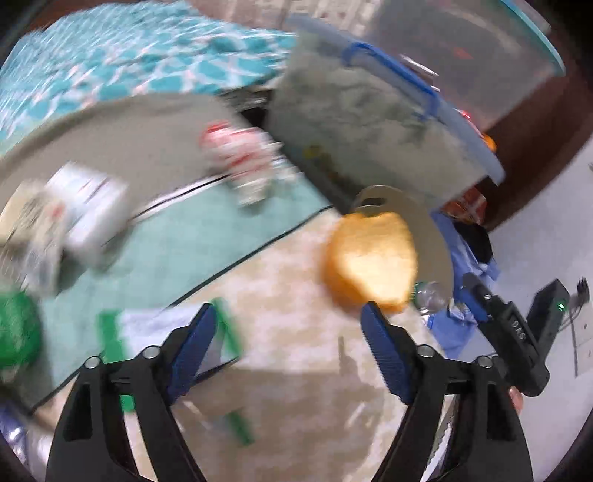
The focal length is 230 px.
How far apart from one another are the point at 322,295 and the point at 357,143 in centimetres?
29.2

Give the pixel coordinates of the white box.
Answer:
[91, 208]

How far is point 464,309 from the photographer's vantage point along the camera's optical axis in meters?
0.526

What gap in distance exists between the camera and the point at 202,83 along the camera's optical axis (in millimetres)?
302

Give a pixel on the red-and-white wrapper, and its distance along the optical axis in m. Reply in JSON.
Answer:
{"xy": [241, 156], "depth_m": 0.170}

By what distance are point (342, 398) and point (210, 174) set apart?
230mm

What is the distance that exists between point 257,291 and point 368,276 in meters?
0.083

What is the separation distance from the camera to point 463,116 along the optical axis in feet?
0.753

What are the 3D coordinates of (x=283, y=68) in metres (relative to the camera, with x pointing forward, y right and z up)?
(0.342, -0.014, 0.353)

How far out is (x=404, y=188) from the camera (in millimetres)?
356

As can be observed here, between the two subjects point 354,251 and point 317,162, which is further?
point 317,162

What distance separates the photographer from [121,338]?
0.109 metres

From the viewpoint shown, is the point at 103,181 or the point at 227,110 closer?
the point at 103,181

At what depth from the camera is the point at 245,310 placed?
0.154 metres

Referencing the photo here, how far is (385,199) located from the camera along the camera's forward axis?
0.355m

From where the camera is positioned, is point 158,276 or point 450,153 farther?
point 450,153

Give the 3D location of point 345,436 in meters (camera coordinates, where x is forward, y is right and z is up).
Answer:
(0.126, 0.042, -0.143)

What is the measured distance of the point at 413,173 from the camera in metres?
0.329

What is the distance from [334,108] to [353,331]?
35.0 cm
